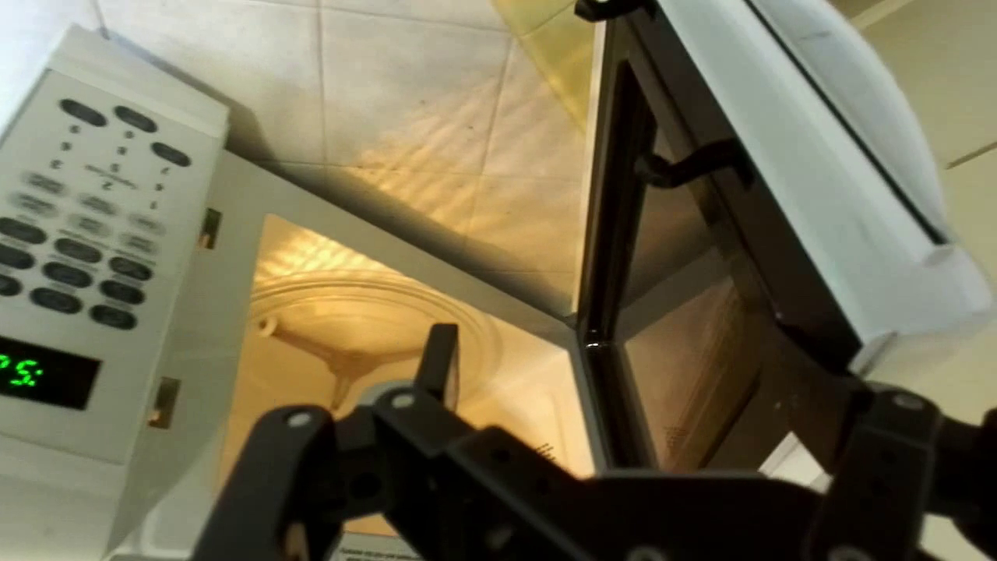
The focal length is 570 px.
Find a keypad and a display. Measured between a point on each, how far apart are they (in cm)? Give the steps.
Keypad: pixel (50, 298), depth ~ 21.7 cm
Display: pixel (47, 376), depth ~ 20.4 cm
Gap across the image ~ 2.9 cm
Depth gap = 21.7 - 20.4 = 1.3 cm
Straight-line distance = sqrt(gap across the image**2 + depth gap**2) = sqrt(2.9**2 + 1.3**2) = 3.2 cm
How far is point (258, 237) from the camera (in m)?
0.31
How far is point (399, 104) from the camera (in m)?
0.36
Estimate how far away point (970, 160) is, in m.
0.58
